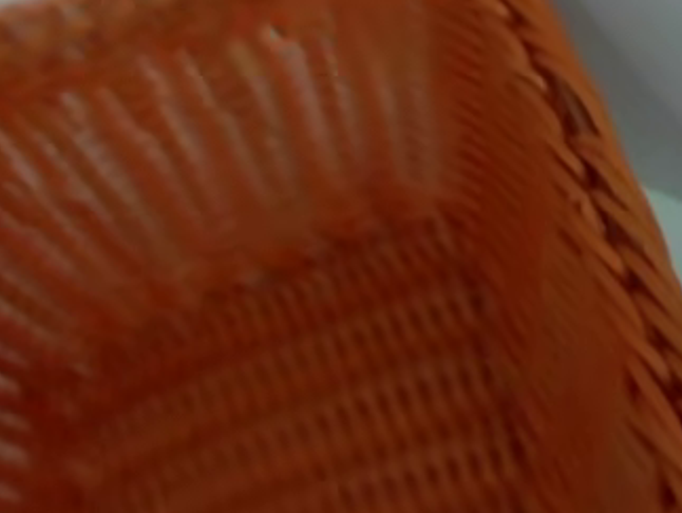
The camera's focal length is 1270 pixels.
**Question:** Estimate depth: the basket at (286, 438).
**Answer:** About 0.371 metres.

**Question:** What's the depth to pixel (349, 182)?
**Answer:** About 0.391 metres.

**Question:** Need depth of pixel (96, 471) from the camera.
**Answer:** About 0.385 metres.

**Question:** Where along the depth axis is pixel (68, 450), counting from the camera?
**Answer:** About 0.390 metres.

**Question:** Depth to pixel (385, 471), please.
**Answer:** About 0.354 metres.

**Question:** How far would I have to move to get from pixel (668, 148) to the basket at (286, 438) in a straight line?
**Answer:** About 0.136 metres.

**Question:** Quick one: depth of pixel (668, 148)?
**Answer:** About 0.344 metres.

